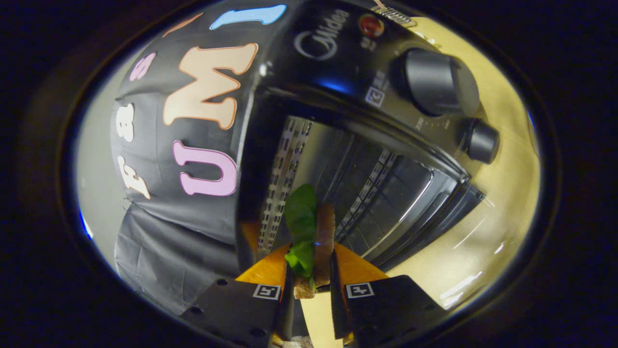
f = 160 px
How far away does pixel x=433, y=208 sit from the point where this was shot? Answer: 13.5 centimeters
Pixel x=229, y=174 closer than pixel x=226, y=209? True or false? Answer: True
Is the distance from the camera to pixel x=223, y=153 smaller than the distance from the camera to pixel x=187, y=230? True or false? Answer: True
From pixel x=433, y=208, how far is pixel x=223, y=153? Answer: 61.4 centimeters
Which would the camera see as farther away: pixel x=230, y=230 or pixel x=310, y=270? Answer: Pixel x=230, y=230
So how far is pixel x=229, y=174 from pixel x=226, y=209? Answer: 22.6 centimeters
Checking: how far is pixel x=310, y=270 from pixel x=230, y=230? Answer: 81.0 centimeters
